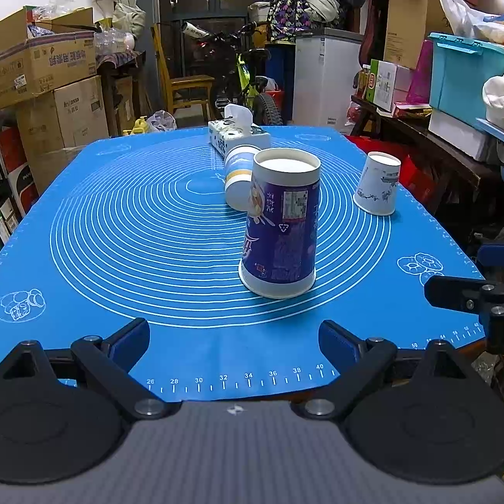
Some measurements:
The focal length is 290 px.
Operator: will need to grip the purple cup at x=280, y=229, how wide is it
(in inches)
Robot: Probably around 2.4 in.
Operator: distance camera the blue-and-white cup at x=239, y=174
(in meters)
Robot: It's about 0.366 m away.
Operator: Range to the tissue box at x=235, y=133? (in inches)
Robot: About 19.8 in.
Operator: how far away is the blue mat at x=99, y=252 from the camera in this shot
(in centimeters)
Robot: 33.0 cm, roughly.
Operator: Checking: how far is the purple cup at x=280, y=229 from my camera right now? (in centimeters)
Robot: 23.2 cm or so.
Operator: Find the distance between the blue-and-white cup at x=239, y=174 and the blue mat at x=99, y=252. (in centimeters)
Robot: They're about 20.3 cm apart.
